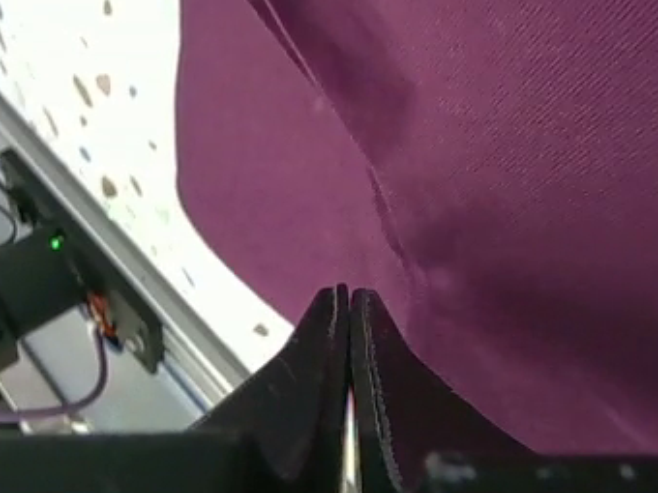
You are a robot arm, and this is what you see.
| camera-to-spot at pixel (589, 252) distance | 12.4 centimeters |
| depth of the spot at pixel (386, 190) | 15.1 centimeters |
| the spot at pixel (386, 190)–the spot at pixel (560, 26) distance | 5.4 centimeters |
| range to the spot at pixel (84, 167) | 47.7 centimeters |
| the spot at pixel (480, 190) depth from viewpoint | 13.3 centimeters |
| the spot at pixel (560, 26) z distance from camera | 10.7 centimeters |
